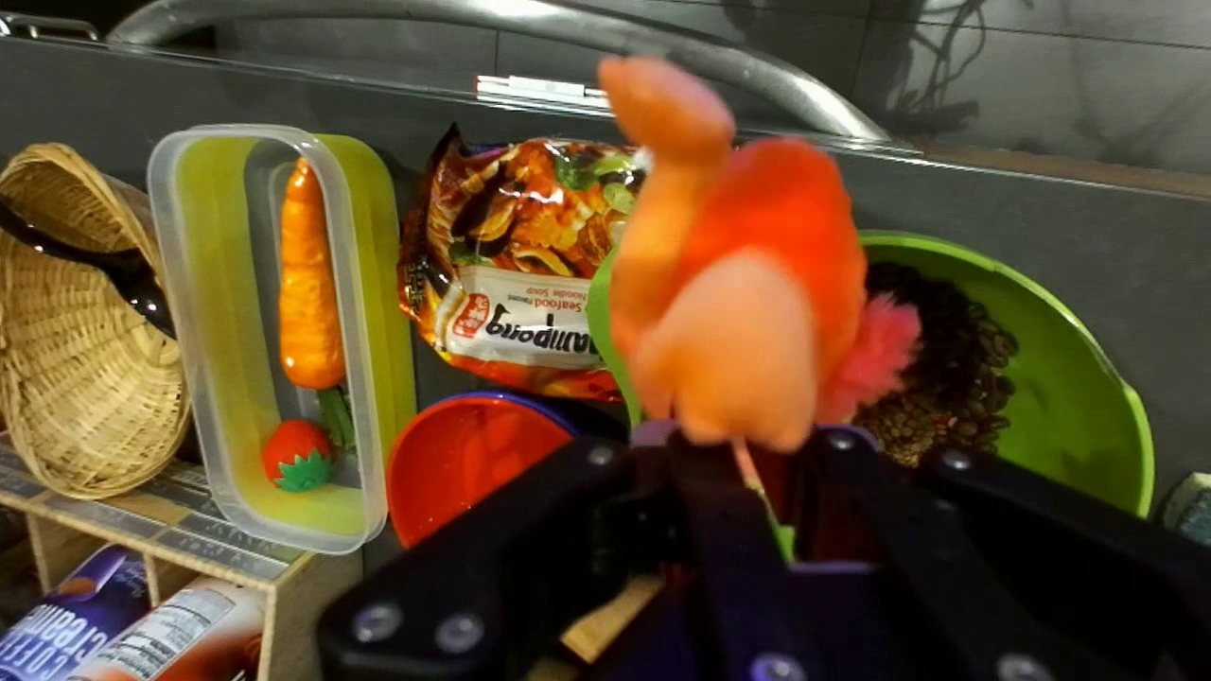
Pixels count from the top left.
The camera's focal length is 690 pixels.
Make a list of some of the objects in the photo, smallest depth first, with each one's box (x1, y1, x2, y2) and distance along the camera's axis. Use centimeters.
green bowl: [861, 232, 1154, 516]; 28.5 cm
instant noodle packet: [397, 126, 644, 401]; 33.9 cm
clear plastic container: [148, 125, 415, 554]; 38.7 cm
toy carrot: [279, 158, 345, 391]; 39.3 cm
red bowl: [387, 395, 573, 547]; 41.2 cm
toy strawberry: [262, 420, 335, 492]; 42.1 cm
wooden box: [0, 435, 362, 681]; 43.2 cm
purple chip can: [0, 546, 149, 681]; 43.8 cm
black spoon: [0, 197, 176, 340]; 44.1 cm
wicker basket: [0, 144, 189, 498]; 48.4 cm

